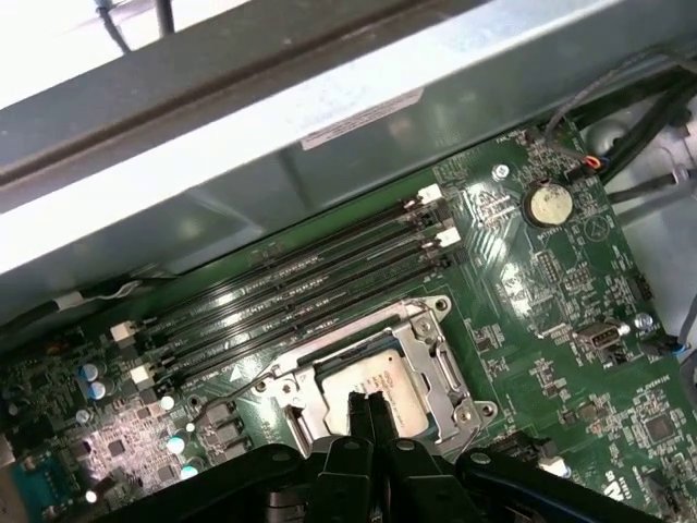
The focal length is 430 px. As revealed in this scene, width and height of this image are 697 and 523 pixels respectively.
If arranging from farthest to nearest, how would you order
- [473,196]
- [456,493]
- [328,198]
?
[473,196] → [328,198] → [456,493]

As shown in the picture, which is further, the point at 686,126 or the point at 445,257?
the point at 686,126

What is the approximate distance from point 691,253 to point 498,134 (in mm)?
124

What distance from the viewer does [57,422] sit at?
0.676ft

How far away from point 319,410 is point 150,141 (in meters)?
0.167

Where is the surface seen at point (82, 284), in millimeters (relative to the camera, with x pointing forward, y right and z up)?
(161, -99, -6)

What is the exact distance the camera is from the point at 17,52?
223mm

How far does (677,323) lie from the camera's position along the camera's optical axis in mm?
225

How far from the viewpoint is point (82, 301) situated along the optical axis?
165 mm

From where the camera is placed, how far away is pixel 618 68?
0.553 feet

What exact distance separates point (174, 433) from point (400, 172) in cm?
16.4

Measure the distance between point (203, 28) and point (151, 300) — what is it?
17.5 cm

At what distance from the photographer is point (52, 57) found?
0.729 feet

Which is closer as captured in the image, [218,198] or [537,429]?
[218,198]

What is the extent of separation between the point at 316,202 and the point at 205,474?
0.113 meters

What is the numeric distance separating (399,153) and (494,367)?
11.7 cm

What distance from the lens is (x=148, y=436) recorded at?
0.207 m

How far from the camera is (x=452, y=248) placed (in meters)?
0.203

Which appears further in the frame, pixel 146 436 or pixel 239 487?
pixel 146 436

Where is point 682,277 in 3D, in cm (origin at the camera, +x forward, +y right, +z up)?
(22.6, 17.8, -0.4)

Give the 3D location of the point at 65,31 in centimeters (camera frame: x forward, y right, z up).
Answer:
(22.4, -14.7, 12.5)

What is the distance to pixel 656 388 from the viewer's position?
0.694ft

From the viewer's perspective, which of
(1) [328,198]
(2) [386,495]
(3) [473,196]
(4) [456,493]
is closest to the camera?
(4) [456,493]
